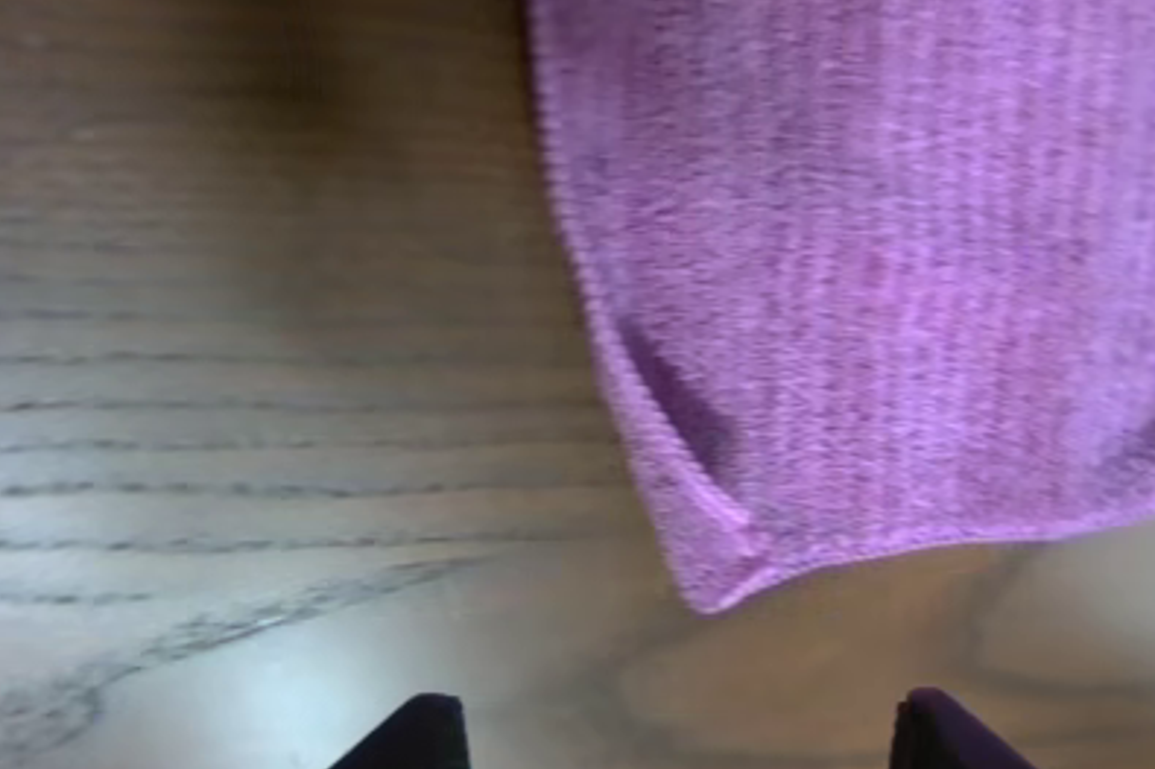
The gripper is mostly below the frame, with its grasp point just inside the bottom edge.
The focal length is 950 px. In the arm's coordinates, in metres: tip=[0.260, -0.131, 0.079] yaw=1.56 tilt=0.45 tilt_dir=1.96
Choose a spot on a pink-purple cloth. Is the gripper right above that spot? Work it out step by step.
Pink-purple cloth: at (1054, 159)
Where the gripper would land: (460, 453)
Gap right in the picture ≈ 0.130 m
Gap up in the picture ≈ 0.052 m
Picture right, in the arm's axes = (cos(yaw), sin(yaw)) = (cos(1.56), sin(1.56)) = (0.011, 1.000)
Picture up, in the arm's axes = (-sin(yaw), cos(yaw)) = (-1.000, 0.011)
Move = gap right × picture right + gap up × picture up = 0.130 × (0.011, 1.000) + 0.052 × (-1.000, 0.011) = (-0.051, 0.131) m
Goal = tip + move = (0.260, -0.131) + (-0.051, 0.131) = (0.209, 0.000) m
Length of the move = √((-0.051)² + 0.131²) = 0.141 m
Lined up (within 0.02 m)? 0.141 ≥ 0.02, so no
